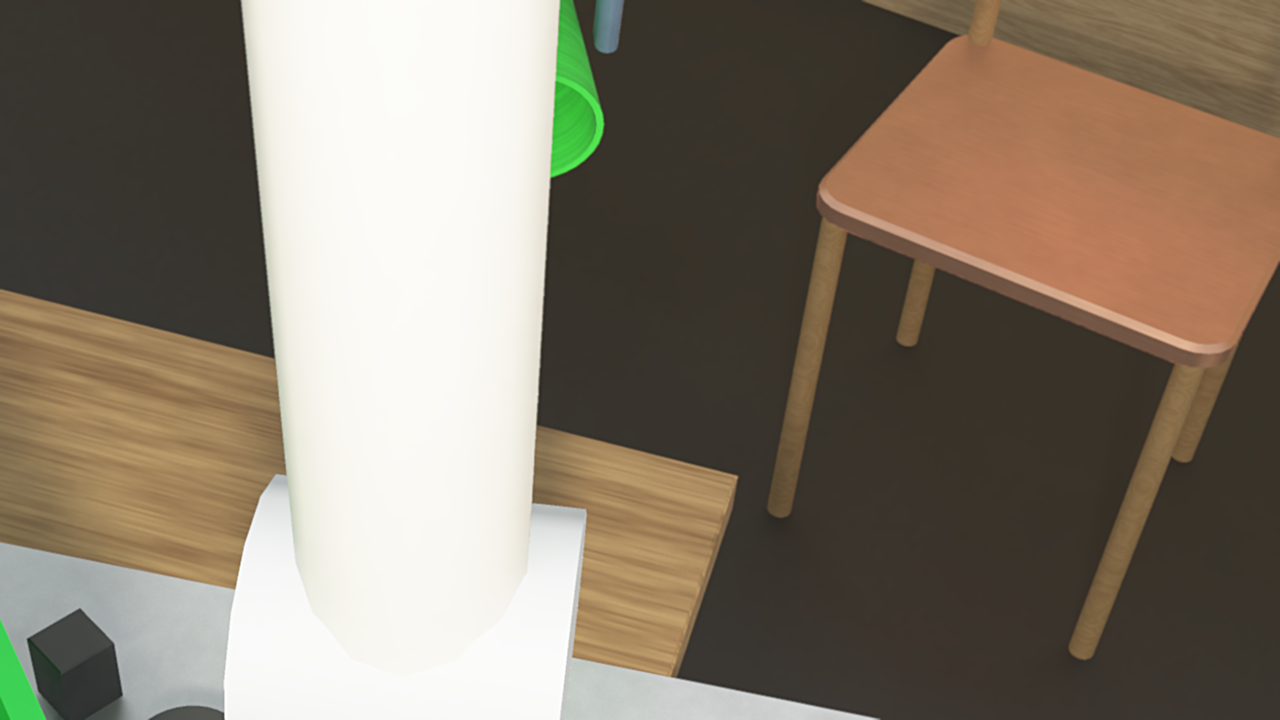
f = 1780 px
In the real scene, the block near <75, 666> and the surface at <653, 322> are separated by 63 in, point to point.
In the comparison between the surface at <653, 322> and the block near <75, 666>, the closer to the camera is the block near <75, 666>.
Of the surface at <319, 291> and the surface at <616, 411>, the one with the larger depth is the surface at <616, 411>.
